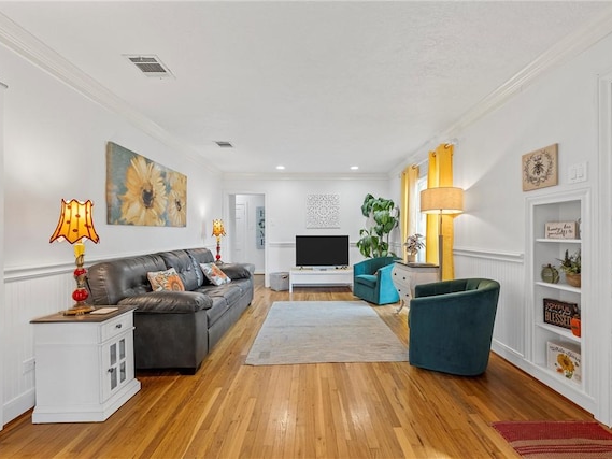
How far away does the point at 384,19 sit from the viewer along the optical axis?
208 centimetres

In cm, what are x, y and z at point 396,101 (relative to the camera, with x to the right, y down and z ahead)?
(91, -128, 340)

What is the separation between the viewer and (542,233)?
8.89 feet

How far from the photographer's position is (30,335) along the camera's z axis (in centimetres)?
244

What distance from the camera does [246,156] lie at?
5866mm

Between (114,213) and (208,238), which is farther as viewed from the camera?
(208,238)

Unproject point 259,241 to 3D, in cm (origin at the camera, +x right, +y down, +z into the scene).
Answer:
(-129, 33, 964)

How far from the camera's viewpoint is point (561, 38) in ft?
7.40

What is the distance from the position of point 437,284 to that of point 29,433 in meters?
3.28

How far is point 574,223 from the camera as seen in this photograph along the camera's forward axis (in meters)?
2.39

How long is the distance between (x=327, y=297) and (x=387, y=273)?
4.38ft

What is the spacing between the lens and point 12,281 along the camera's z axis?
229 cm

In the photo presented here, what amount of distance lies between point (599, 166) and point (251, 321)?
13.1 feet

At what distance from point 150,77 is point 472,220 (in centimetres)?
345

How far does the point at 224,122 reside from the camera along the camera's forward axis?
13.4 feet

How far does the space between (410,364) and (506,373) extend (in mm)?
783

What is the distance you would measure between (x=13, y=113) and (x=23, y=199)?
0.57 metres

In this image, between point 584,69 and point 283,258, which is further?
point 283,258

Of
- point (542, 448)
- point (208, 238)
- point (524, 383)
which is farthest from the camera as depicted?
point (208, 238)

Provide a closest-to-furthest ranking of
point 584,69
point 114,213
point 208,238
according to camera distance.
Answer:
point 584,69, point 114,213, point 208,238

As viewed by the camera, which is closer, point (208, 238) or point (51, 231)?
point (51, 231)

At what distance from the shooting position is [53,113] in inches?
106

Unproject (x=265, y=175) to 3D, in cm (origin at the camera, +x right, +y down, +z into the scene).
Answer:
(-89, -118, 755)
